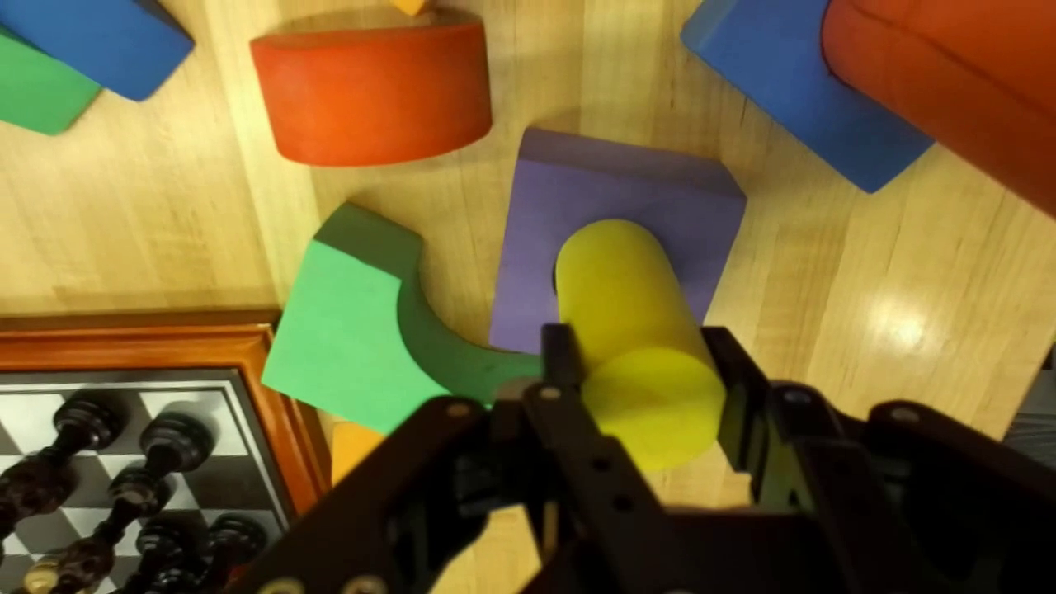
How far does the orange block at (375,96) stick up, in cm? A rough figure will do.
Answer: 4
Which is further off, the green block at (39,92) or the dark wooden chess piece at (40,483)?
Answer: dark wooden chess piece
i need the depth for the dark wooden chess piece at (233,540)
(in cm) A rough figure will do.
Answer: 32
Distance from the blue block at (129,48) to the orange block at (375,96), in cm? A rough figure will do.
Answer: 10
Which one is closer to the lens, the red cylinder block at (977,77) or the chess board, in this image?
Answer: red cylinder block
